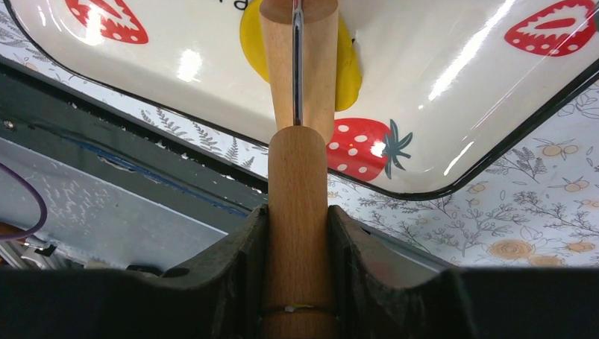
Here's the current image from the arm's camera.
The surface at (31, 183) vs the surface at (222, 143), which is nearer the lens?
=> the surface at (222, 143)
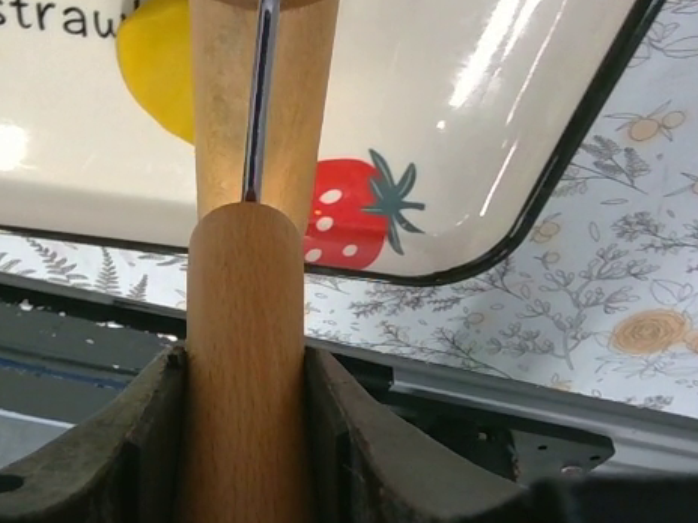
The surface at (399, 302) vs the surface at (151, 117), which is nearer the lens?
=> the surface at (151, 117)
